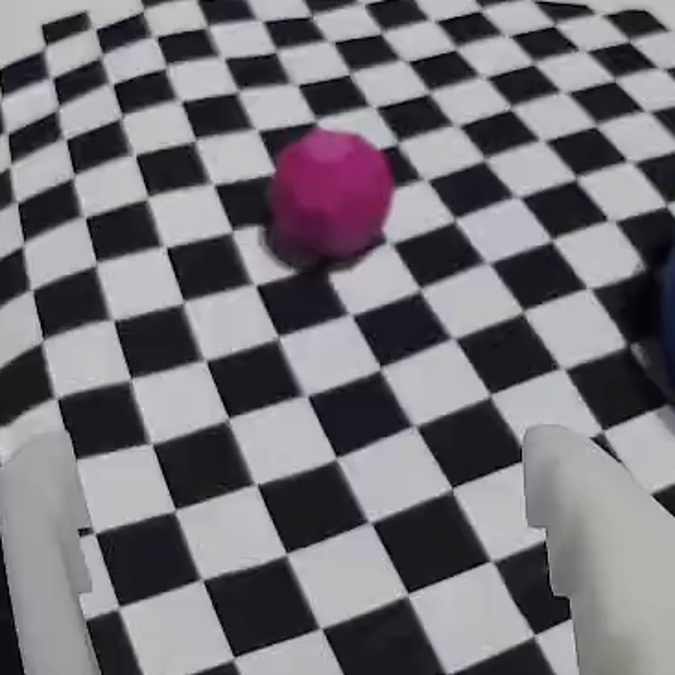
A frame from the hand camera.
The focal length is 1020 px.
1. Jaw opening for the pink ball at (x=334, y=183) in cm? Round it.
about 3 cm
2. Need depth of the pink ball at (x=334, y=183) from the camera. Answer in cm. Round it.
about 26 cm
